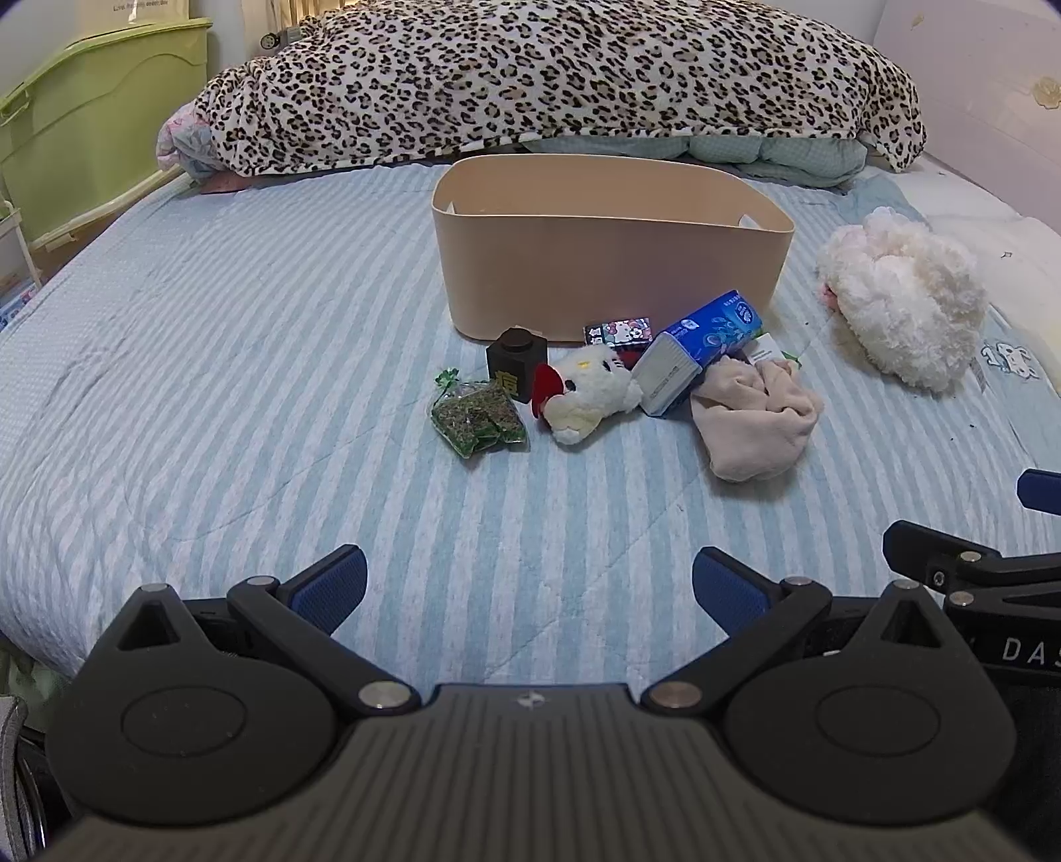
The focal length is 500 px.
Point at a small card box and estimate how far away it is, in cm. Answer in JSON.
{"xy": [619, 330], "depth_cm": 36.5}
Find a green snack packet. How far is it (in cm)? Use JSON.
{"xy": [478, 418], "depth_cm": 30.4}
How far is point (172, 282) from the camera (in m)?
0.50
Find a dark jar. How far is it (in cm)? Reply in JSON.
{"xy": [518, 355], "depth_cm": 33.3}
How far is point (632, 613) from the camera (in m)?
0.24
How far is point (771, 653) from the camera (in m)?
0.07
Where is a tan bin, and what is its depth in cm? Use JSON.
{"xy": [611, 252], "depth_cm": 32.8}
